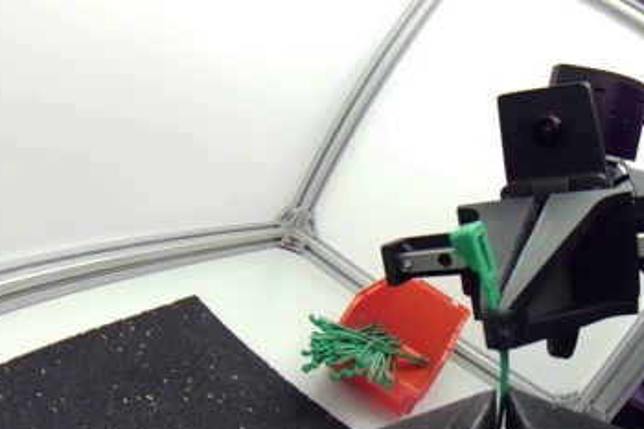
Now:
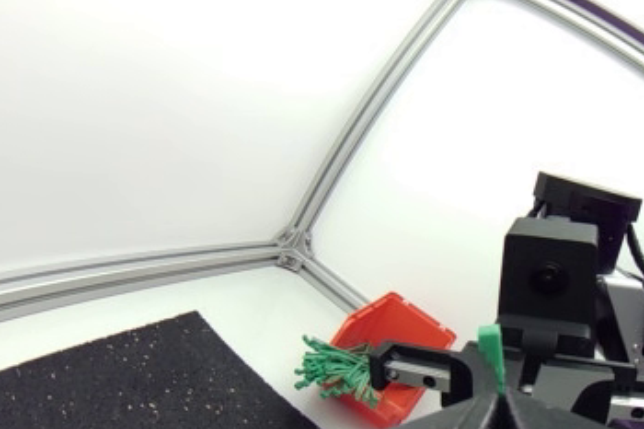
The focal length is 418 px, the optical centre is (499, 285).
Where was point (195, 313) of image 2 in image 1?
[195, 298]
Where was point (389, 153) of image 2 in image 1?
[392, 127]
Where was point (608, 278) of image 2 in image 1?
moved
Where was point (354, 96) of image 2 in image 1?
[354, 69]
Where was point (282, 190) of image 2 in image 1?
[282, 169]
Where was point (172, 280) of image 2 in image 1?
[168, 266]
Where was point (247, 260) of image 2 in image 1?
[248, 242]
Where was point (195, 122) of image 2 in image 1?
[190, 97]
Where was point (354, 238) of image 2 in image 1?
[359, 216]
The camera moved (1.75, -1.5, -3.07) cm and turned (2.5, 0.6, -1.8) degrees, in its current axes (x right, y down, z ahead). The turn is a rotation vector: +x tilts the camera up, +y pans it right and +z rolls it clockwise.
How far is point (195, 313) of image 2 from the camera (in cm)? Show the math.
Match in image 1: (195, 298)
Lens distortion: too large to triangulate
Estimated depth ≈ 47.2 cm
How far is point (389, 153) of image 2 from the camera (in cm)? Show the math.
Match in image 1: (392, 127)
Lens distortion: too large to triangulate
Estimated depth ≈ 81.0 cm
